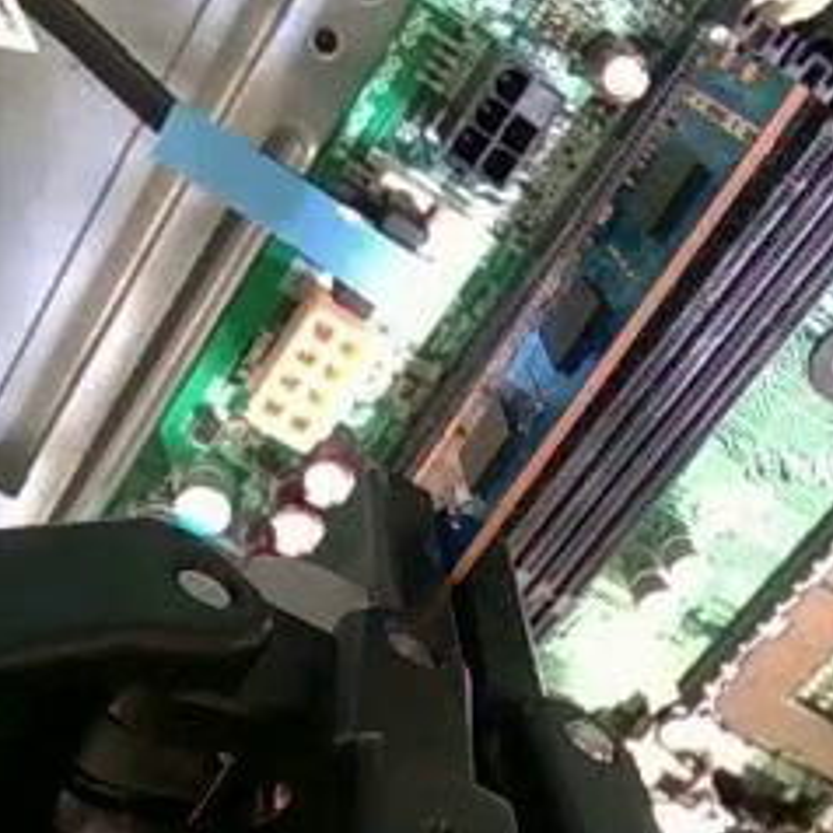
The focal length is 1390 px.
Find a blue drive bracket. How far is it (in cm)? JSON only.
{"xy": [208, 155], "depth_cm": 16.6}
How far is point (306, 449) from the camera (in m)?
0.192
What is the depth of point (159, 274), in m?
0.202
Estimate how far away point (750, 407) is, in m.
0.203
